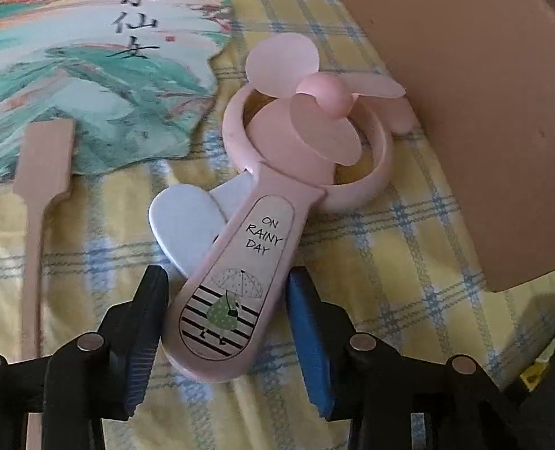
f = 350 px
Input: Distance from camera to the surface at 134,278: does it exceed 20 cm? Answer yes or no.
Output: no
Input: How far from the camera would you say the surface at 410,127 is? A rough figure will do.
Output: Looks like 19 cm.
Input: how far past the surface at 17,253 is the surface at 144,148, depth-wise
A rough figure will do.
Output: Roughly 3 cm.
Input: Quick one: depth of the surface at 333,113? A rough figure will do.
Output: 14 cm or so.
